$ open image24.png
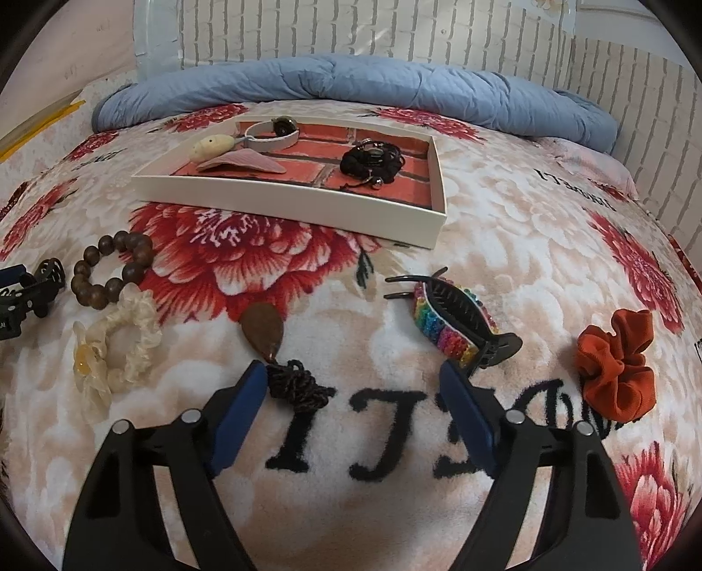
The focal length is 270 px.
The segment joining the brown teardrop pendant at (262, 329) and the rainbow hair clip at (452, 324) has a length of 106mm.
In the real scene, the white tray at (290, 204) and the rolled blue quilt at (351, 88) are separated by 624mm, point to point.
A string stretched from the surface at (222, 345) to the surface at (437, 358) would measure 124mm.
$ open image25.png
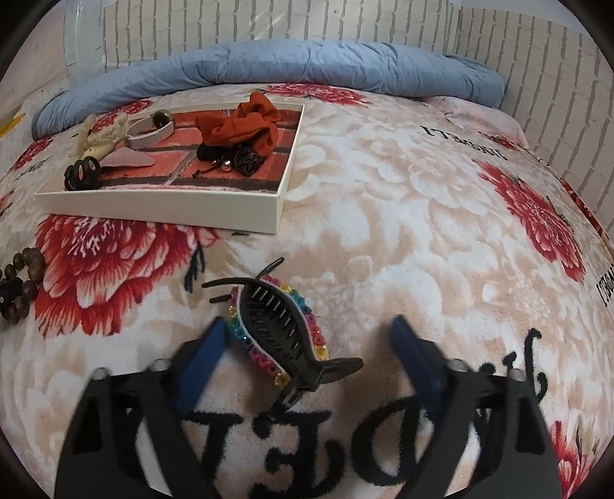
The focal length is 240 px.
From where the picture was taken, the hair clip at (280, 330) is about 103mm away.
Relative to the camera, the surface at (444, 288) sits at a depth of 141mm.
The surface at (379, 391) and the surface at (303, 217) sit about 132mm from each other.
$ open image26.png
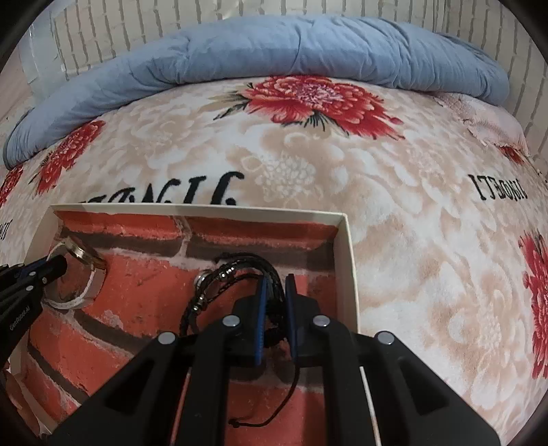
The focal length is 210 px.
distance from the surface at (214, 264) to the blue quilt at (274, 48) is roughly 435mm
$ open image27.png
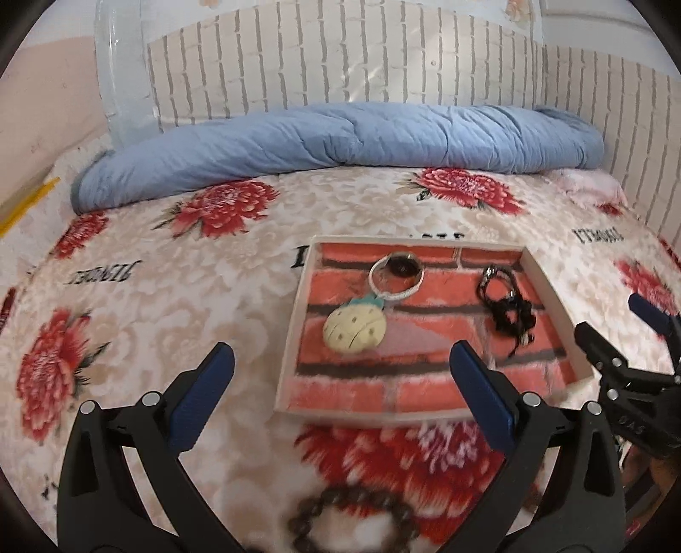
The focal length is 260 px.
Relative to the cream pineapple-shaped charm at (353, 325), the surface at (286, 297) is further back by 87mm.
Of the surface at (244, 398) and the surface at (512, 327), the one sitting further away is the surface at (512, 327).
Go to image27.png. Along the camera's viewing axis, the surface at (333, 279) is 341mm out.
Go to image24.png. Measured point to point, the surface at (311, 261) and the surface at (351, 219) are 47mm apart.
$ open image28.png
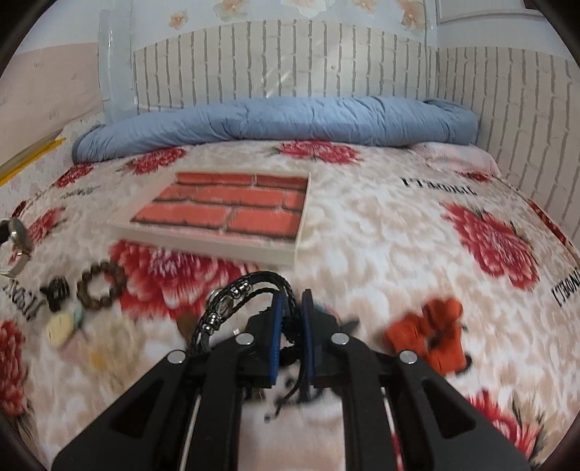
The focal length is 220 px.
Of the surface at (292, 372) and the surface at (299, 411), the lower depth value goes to the surface at (299, 411).
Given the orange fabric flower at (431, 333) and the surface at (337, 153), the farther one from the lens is the surface at (337, 153).
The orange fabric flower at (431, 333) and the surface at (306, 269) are 168mm apart.
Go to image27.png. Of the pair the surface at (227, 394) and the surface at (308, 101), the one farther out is the surface at (308, 101).
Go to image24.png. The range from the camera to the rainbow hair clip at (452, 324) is 142mm.
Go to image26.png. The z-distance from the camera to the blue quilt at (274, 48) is 326mm.
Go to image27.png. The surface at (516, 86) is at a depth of 819mm.
